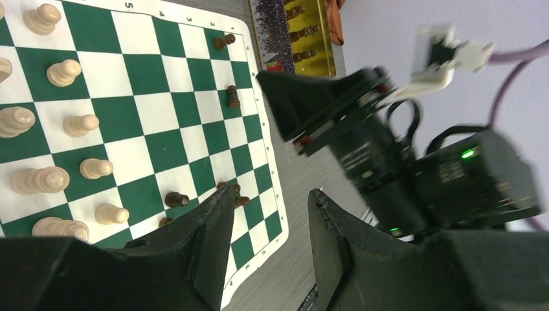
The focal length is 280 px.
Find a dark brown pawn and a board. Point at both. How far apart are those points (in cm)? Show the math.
Dark brown pawn: pixel (222, 41), depth: about 34.1 cm
Board: pixel (182, 142), depth: about 29.4 cm
Gap across the image: about 13.1 cm
Depth gap = 34.1 - 29.4 = 4.7 cm
Straight-line distance = sqrt(gap across the image^2 + depth gap^2) = sqrt(13.1^2 + 4.7^2) = 13.9 cm
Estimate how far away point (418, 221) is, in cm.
23.5
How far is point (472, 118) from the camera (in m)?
0.643
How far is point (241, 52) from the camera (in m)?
0.390
